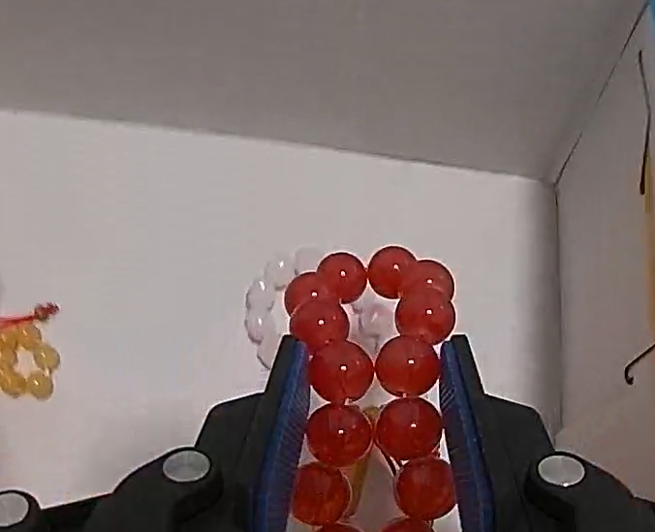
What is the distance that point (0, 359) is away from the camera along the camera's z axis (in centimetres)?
21.4

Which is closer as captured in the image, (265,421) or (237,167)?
(265,421)

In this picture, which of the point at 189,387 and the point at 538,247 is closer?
the point at 189,387

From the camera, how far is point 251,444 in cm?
8.8

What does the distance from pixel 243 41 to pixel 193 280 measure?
0.315 ft

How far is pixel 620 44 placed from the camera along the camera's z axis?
0.18m

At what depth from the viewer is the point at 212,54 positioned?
0.23 metres

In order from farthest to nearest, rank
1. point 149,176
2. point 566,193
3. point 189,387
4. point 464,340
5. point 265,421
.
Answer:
1. point 149,176
2. point 566,193
3. point 189,387
4. point 464,340
5. point 265,421

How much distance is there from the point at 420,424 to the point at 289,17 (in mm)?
153

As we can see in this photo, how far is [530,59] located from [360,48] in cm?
6.3

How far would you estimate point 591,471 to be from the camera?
0.246ft

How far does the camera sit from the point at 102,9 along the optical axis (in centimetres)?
21.0

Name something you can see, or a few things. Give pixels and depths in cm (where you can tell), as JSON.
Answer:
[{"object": "yellow bead bracelet", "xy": [12, 363]}, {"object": "open white cardboard box", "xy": [249, 34], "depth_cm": 21.2}, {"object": "red bead bracelet", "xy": [375, 402]}]

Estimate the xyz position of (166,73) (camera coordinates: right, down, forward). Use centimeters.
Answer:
(-7.0, -8.0, 23.8)

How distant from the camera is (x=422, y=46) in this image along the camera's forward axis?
203 mm

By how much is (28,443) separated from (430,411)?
16.7 cm

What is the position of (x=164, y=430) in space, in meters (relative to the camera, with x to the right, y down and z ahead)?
(-0.060, 0.061, 0.209)

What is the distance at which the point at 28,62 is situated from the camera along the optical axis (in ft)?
0.79
